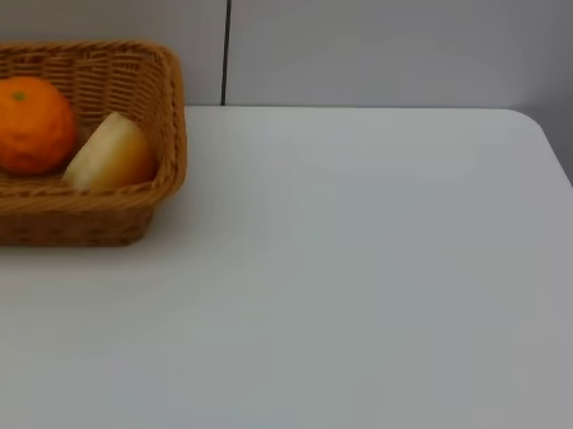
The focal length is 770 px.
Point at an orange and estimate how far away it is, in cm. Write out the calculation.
Pixel: (23, 117)
Edge pixels: (25, 77), (25, 173)
Size in the image = 173 - 77 = 96 px
Physical size: about 7.0 cm
Distance = focal length * physical size / size in the image = 770 * 7.0 / 96 = 56.1 cm
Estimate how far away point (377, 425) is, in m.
0.448
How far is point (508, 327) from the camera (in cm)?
50.2
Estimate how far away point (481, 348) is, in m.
0.490
